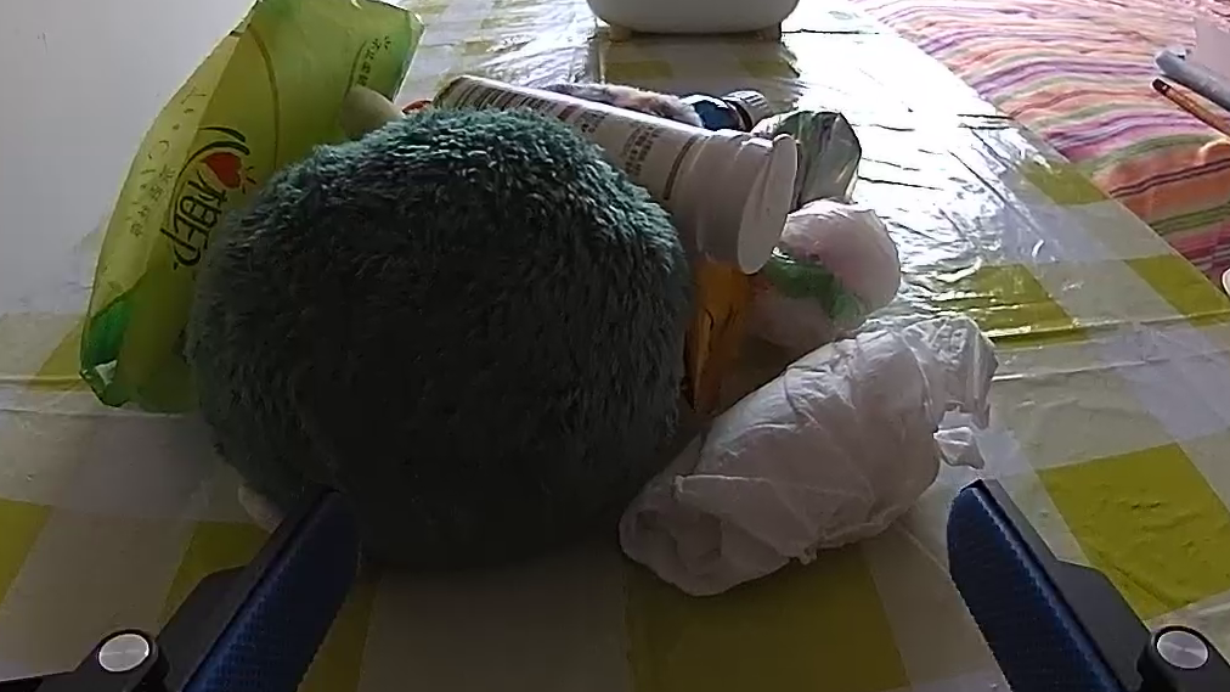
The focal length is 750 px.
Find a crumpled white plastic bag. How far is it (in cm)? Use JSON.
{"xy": [817, 456], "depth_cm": 15.5}
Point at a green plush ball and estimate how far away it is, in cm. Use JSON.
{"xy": [440, 335], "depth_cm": 12.1}
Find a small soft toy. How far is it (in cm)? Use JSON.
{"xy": [829, 262], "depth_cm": 20.3}
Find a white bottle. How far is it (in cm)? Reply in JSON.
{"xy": [647, 152], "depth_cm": 17.5}
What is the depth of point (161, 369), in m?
0.163
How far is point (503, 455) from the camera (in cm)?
13.0
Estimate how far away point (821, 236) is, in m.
0.206
